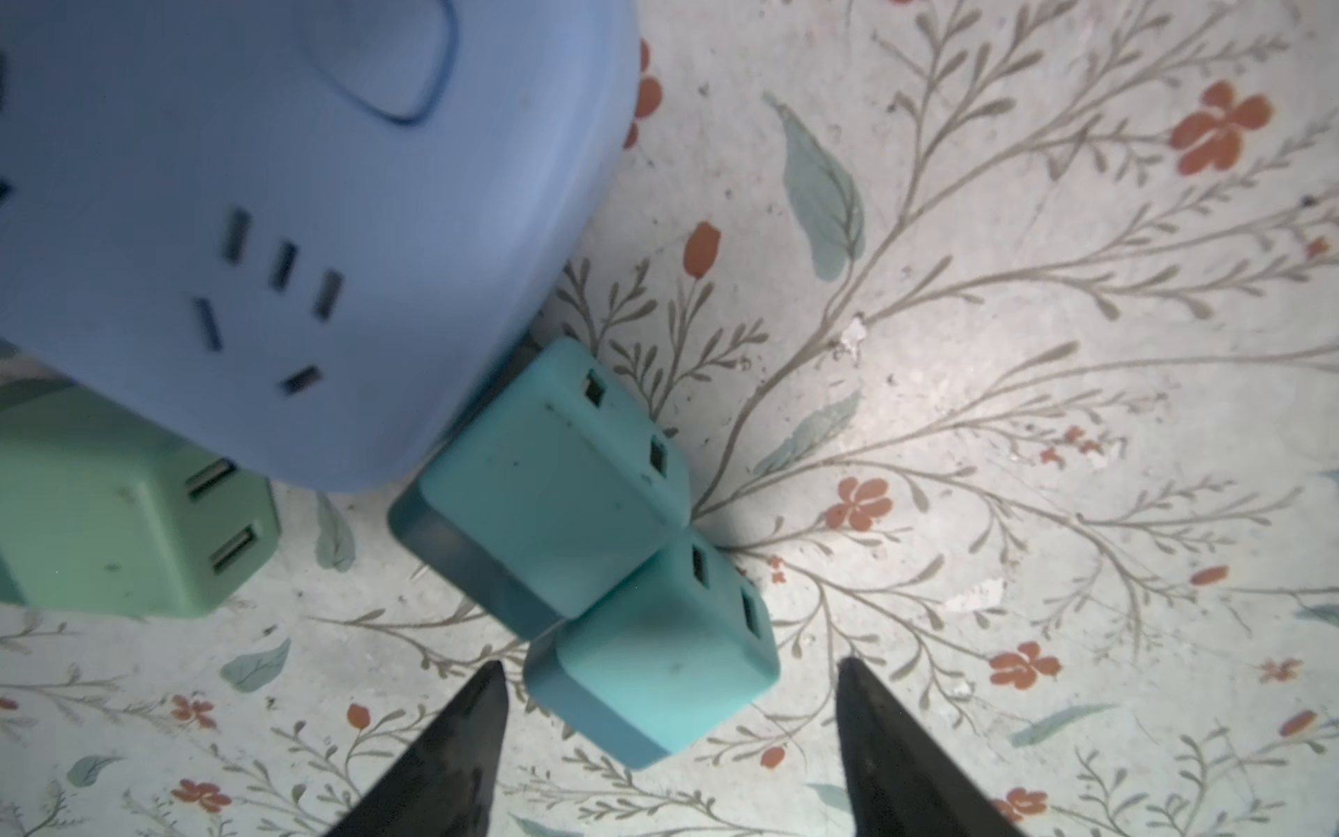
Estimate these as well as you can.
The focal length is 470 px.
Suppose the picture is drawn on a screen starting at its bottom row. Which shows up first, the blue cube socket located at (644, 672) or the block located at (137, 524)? the blue cube socket
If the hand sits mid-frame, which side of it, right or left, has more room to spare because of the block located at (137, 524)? right
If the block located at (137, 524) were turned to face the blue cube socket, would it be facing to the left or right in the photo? right
